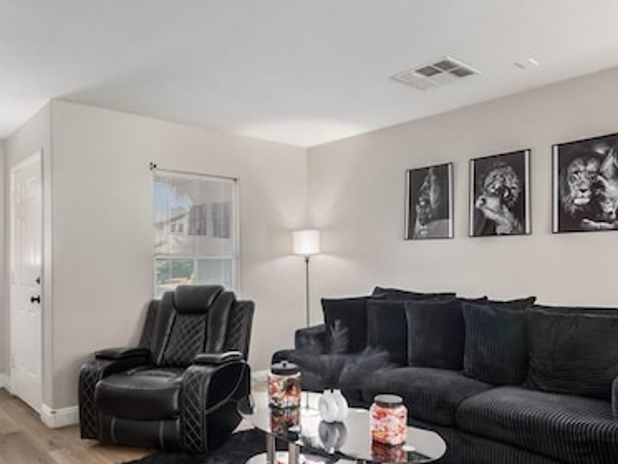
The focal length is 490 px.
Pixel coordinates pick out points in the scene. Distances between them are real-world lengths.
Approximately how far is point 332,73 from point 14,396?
3965 mm

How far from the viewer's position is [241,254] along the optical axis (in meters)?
4.88

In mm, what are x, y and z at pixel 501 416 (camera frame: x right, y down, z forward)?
(988, 964, 2572)

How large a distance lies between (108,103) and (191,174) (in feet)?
3.20

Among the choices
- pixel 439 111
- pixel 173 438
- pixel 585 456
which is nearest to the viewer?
pixel 585 456

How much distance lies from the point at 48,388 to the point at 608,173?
4.26m

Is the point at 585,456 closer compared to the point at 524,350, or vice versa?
the point at 585,456

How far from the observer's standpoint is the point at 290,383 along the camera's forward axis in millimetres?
2399

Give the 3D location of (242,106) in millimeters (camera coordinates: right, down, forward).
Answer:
(-554, -1007, 4084)

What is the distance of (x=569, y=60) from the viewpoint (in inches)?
132

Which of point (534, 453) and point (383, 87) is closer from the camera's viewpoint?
point (534, 453)

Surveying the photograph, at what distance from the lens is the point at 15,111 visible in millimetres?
3959

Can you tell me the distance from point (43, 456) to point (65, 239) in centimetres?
157

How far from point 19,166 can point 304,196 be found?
2838mm

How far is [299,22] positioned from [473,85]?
1.61 m

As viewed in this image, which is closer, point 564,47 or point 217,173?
point 564,47

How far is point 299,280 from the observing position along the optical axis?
537cm

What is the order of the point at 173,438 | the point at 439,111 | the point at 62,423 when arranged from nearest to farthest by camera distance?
1. the point at 173,438
2. the point at 62,423
3. the point at 439,111

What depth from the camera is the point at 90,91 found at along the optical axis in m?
3.60

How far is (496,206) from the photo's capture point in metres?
3.99

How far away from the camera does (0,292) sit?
470 cm

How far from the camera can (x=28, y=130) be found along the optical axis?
13.7 ft

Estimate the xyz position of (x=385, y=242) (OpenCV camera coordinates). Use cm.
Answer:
(70, 12, 473)
